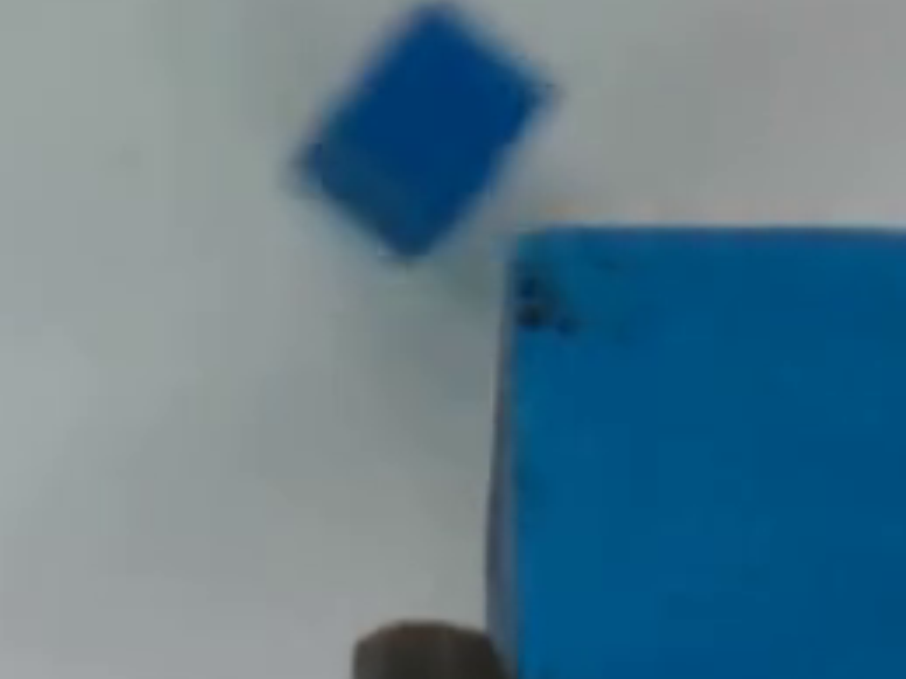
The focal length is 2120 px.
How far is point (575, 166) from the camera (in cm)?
37.8
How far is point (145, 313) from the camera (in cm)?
35.8
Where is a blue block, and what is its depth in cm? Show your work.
Location: (414, 141)
Edges: (353, 216), (492, 45)
Span in pixels = sqrt((492 - 353)^2 + (216 - 45)^2) = 220 px
Real span ≈ 3.6 cm
Depth = focal length * real span / span in pixels = 2120 * 3.6 / 220 = 34.7 cm
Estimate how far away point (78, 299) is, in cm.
35.6
